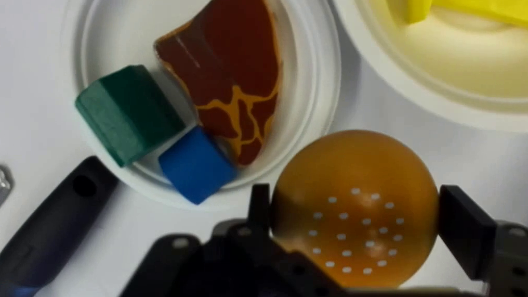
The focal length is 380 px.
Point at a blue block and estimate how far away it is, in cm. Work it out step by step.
Pixel: (197, 164)
Endpoints: (175, 142), (216, 191)
Apparent span = √((216 − 175)² + (191 − 142)²) = 64 px
Actual span ≈ 3.4 cm
Distance = focal length × actual span ÷ apparent span = 380 × 3.4 ÷ 64 = 20.2 cm
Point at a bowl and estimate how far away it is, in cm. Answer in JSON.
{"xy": [466, 110], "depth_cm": 17.2}
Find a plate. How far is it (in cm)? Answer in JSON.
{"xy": [324, 71], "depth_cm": 19.0}
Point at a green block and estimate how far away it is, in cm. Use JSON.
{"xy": [130, 112], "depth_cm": 18.4}
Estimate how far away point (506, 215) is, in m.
0.213
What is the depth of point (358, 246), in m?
0.147
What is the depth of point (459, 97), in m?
0.175
